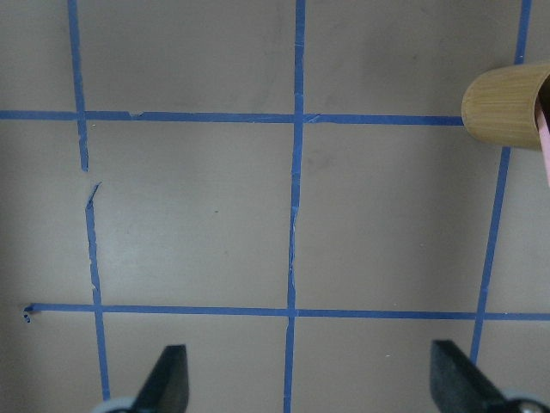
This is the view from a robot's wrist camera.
left/right distance from the fingertips to the tan cup
Use mm. Leave out the unit. Use signs: + is right. -> +193
What forward advance puts the fingertips level with the tan cup? Use mm. Leave out the unit. -> 224
